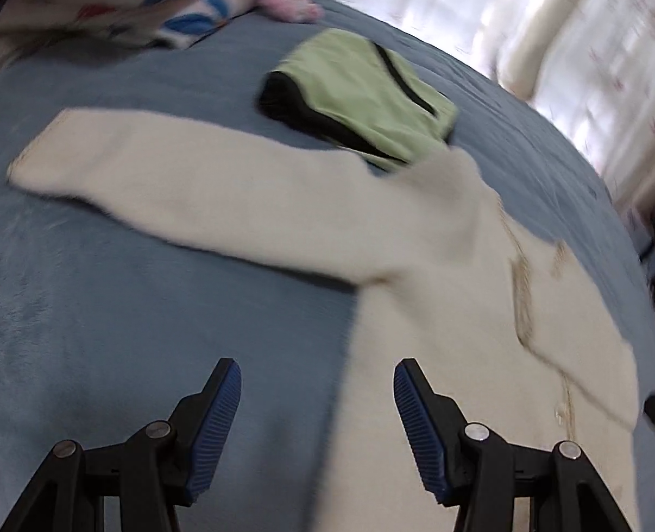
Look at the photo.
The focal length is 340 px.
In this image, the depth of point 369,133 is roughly 40.3 cm.
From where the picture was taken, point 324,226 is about 29.1 cm away.
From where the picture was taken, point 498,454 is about 6.3 cm away.
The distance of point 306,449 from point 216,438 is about 12.9 cm.
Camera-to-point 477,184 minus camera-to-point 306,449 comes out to 20.0 cm.
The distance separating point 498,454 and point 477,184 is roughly 38.9 cm.
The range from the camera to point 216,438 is 8.2 cm.
